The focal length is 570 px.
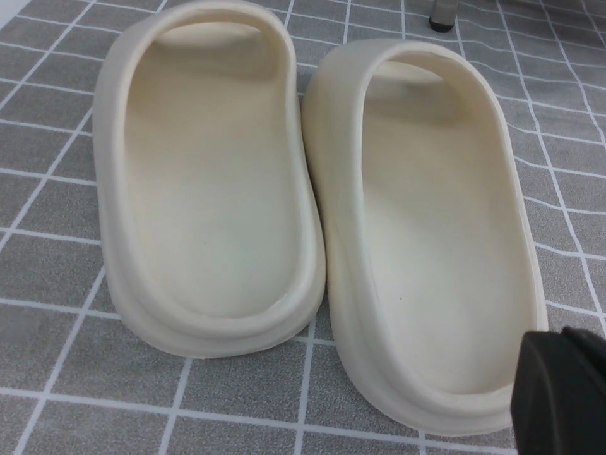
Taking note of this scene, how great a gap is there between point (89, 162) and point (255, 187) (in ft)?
0.29

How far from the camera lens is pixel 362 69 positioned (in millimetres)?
258

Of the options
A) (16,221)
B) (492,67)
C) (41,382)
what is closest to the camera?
(41,382)

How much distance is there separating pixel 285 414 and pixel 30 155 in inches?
7.23

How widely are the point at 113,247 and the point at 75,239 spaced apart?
0.05m

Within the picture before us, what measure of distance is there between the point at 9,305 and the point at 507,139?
0.744 feet

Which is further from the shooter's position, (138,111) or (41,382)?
(138,111)

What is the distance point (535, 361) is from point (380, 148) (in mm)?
212

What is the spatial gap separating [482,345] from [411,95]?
14.3cm

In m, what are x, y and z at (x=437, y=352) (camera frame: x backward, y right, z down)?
(-0.223, 0.053, 0.050)

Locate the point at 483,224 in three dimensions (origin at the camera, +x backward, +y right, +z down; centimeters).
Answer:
(-27.1, 8.7, -0.2)

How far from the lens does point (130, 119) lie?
10.98 inches

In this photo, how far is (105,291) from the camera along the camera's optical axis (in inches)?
9.50

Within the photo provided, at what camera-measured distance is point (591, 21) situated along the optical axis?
0.53 meters

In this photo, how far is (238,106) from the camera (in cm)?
30.7

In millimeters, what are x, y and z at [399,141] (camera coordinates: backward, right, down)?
(-306, 52, -46)

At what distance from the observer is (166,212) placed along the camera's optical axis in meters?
0.26

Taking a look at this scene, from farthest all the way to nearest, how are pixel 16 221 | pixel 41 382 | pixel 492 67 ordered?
pixel 492 67 > pixel 16 221 > pixel 41 382

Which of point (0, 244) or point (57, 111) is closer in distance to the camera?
point (0, 244)

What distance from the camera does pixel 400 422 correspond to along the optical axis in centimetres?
20.8

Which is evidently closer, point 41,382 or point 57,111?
point 41,382

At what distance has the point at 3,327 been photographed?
0.736 ft

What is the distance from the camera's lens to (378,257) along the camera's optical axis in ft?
0.83
